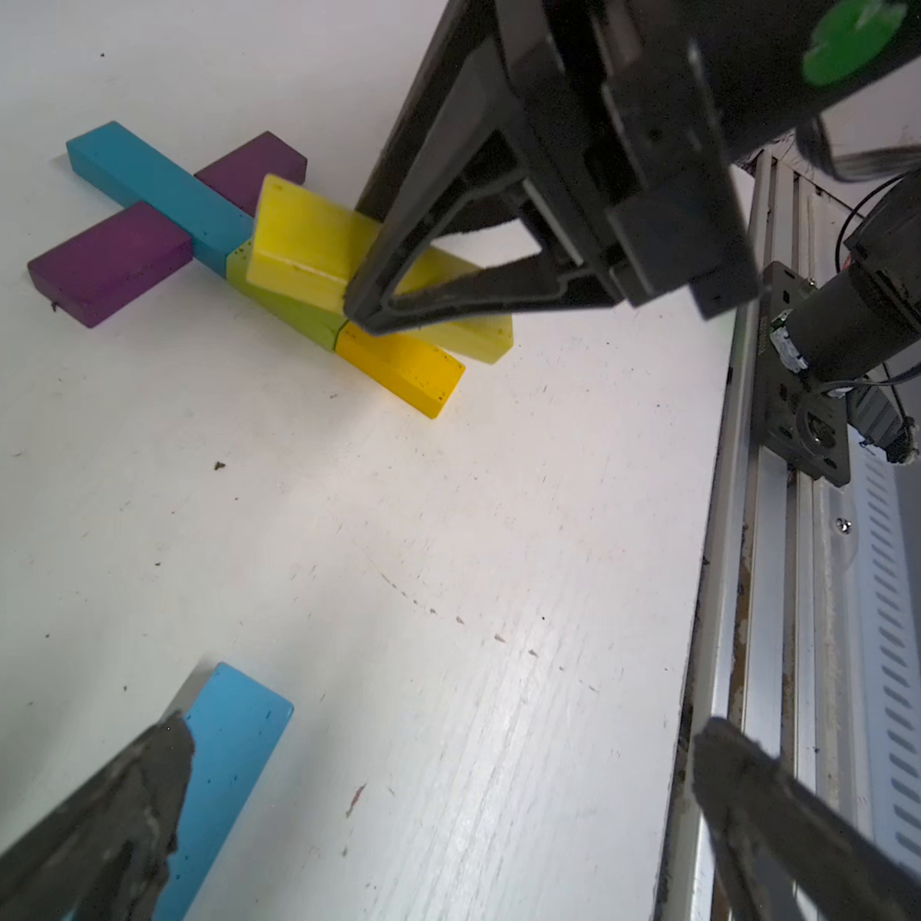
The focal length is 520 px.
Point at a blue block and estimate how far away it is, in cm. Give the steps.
Position in the image: (113, 158)
Endpoints: (80, 136), (237, 246)
Apparent size = √((237 − 80)² + (246 − 136)²) = 192 px
Physical size ≈ 8.9 cm
Distance from the camera = focal length × physical size / apparent size = 520 × 8.9 / 192 = 24.1 cm
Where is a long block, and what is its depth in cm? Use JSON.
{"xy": [410, 366], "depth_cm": 24.9}
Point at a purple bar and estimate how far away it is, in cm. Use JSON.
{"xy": [236, 174], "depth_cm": 27.0}
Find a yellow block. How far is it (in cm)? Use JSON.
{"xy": [313, 238], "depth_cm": 16.8}
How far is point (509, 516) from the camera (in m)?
0.247
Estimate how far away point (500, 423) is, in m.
0.271
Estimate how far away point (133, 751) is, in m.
0.084
